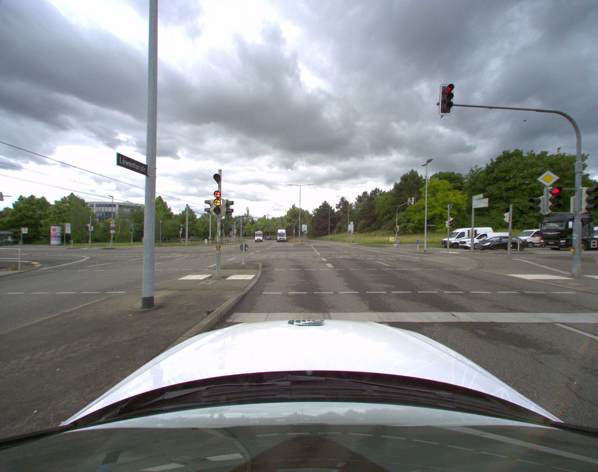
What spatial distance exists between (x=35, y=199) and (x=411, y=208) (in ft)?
292

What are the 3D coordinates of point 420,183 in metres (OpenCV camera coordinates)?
(26.91, -11.59, 51.60)

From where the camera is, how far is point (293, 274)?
8754mm

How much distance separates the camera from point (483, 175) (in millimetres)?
46432

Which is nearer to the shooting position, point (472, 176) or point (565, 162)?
point (565, 162)

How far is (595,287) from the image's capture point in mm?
6267

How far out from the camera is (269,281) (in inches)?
294

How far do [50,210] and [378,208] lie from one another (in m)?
84.6

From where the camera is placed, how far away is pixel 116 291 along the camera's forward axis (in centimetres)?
623

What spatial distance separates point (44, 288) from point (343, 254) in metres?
16.7

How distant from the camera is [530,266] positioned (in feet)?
33.9

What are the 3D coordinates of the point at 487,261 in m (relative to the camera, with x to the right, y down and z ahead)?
(10.10, 1.47, 12.27)

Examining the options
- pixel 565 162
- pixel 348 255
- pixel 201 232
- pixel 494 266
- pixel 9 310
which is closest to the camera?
pixel 9 310

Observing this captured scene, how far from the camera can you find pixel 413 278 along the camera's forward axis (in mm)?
7869

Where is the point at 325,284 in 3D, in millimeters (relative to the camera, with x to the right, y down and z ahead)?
(711, 1543, 7081)

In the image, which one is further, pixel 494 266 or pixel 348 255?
pixel 348 255

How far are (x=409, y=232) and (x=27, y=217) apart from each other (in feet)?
286

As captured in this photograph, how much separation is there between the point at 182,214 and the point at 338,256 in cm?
6681

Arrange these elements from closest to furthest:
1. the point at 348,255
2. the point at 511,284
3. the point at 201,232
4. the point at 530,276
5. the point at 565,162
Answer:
the point at 511,284
the point at 530,276
the point at 348,255
the point at 565,162
the point at 201,232

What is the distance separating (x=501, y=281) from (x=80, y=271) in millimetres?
16876

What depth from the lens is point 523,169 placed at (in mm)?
43656

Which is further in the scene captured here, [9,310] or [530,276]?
[530,276]

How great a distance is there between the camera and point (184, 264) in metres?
12.5
